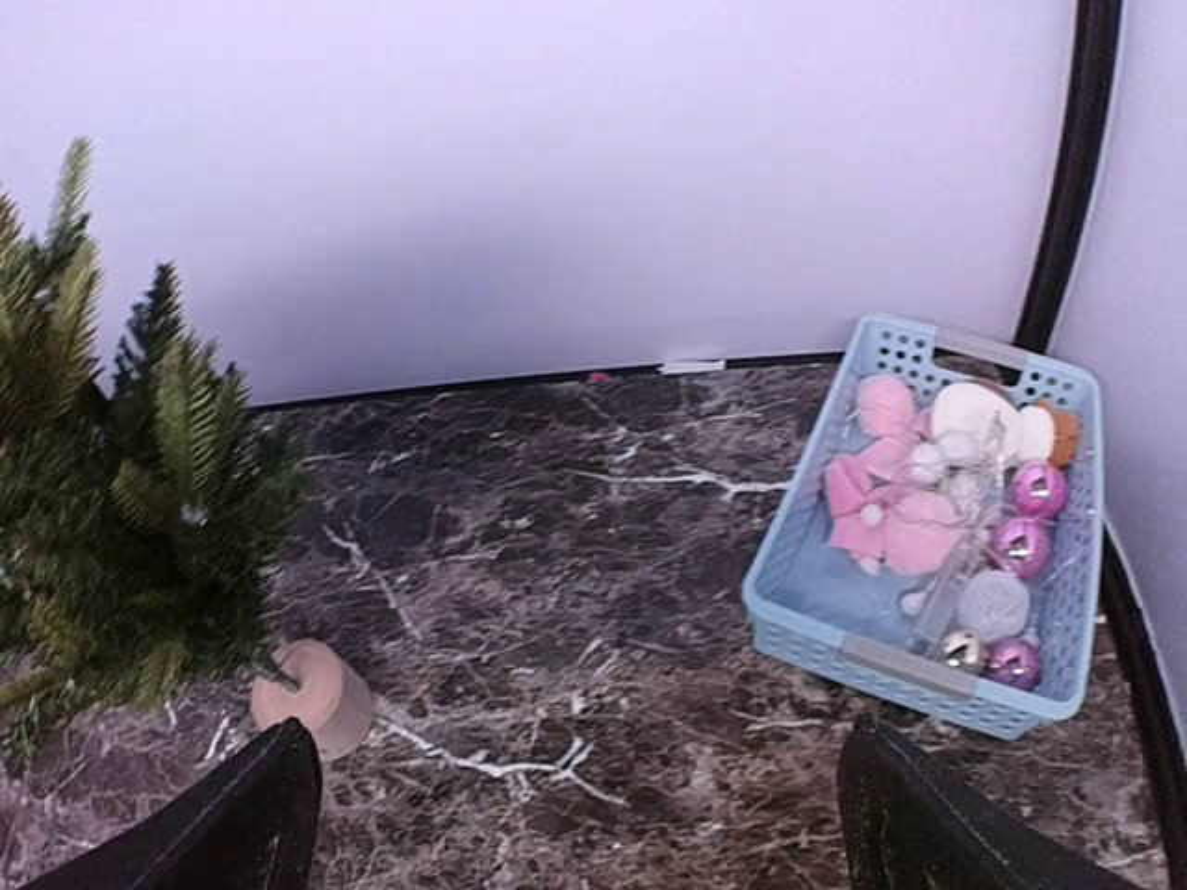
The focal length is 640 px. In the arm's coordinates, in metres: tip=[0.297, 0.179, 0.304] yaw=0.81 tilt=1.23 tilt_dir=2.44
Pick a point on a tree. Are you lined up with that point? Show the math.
Tree: at (151, 499)
Where the gripper would land, going straight down: below the picture
Offset right in the picture ≈ -0.187 m
Offset up in the picture ≈ 0.113 m
Picture right, in the arm's axes = (cos(yaw), sin(yaw)) = (cos(0.81), sin(0.81)) = (0.689, 0.724)
Picture up, in the arm's axes = (-sin(yaw), cos(yaw)) = (-0.724, 0.689)
Move = offset right × picture right + offset up × picture up = -0.187 × (0.689, 0.724) + 0.113 × (-0.724, 0.689) = (-0.211, -0.058) m
Target = tip + move = (0.297, 0.179) + (-0.211, -0.058) = (0.086, 0.121) m
Length of the move = √((-0.211)² + (-0.058)²) = 0.219 m
Lined up (within 0.02 m)? 0.219 ≥ 0.02, so no
